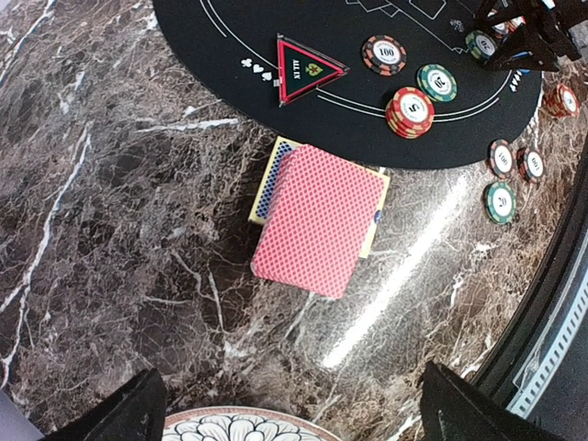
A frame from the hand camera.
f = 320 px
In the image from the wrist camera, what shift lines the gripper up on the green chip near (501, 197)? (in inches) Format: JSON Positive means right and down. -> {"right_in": 8, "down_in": 0}
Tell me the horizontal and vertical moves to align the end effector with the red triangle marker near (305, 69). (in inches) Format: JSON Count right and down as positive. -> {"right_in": 0, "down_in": -4}
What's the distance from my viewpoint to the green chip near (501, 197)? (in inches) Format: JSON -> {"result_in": 10}
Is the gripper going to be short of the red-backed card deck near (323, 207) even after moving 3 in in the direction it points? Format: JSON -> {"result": true}
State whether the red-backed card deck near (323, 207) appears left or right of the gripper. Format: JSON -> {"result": "right"}
